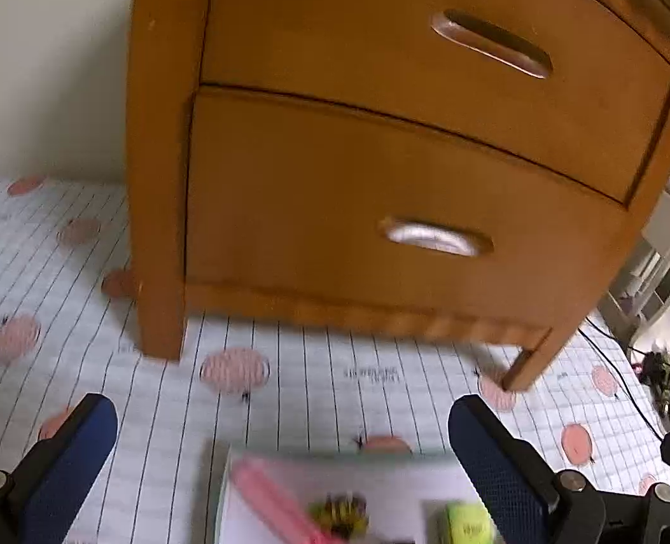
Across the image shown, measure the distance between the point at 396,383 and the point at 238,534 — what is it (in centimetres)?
23.6

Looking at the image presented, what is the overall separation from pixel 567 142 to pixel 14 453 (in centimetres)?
55.6

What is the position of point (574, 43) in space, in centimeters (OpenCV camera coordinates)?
(19.8, -18.1, 23.0)

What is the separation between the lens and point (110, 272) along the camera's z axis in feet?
1.44

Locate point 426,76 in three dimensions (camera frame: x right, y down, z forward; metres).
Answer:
(0.068, -0.137, 0.247)

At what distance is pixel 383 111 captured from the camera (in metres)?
0.26

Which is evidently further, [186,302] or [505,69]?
[186,302]

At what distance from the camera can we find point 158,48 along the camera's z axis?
0.673ft

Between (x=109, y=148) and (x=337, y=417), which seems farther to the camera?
(x=109, y=148)

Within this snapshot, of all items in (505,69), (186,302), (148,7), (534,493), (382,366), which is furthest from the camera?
(382,366)

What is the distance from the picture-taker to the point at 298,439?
0.34 metres

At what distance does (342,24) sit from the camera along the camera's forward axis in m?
0.22

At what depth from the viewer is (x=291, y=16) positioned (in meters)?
0.21

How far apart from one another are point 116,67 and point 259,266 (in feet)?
1.57

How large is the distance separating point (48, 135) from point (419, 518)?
0.80 m

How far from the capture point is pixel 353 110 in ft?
0.82

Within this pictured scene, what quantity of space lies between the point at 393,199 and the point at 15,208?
1.999 feet

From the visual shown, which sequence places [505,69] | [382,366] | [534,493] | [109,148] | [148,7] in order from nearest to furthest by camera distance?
[534,493] → [148,7] → [505,69] → [382,366] → [109,148]

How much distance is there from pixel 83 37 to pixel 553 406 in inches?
35.58

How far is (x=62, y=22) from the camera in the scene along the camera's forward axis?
432 millimetres

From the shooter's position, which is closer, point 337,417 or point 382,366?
point 337,417

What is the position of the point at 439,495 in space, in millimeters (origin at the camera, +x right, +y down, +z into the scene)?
(106, 209, 320)

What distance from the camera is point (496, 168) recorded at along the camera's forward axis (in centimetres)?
28.0
